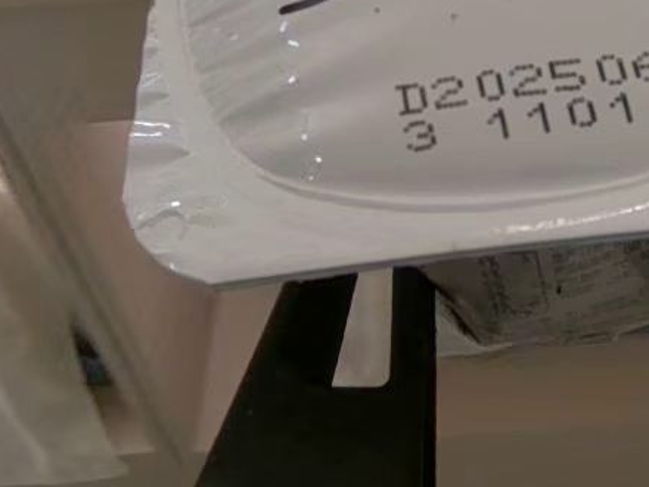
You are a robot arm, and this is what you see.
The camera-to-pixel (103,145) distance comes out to 67.0 cm.
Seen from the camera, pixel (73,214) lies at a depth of 64.3 cm.
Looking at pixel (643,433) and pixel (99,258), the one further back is pixel (643,433).
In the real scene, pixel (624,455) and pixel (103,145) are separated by 52.5 cm, point to point.
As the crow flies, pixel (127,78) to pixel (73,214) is 14.0 cm.
